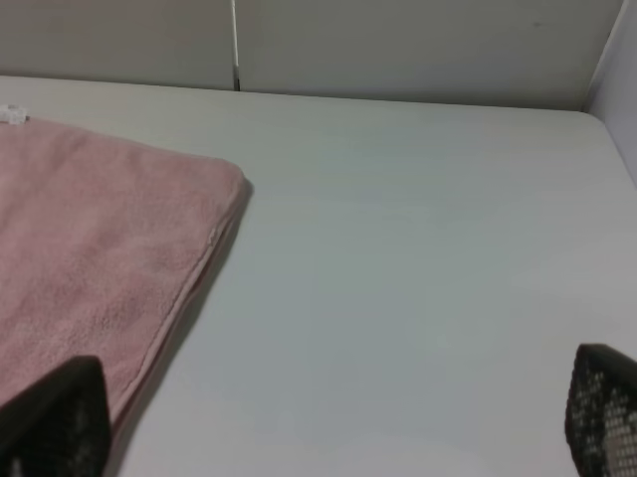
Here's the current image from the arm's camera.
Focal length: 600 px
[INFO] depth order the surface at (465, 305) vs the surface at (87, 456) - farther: the surface at (465, 305)
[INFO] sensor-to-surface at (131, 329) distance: 439 mm
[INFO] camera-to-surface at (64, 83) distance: 671 mm
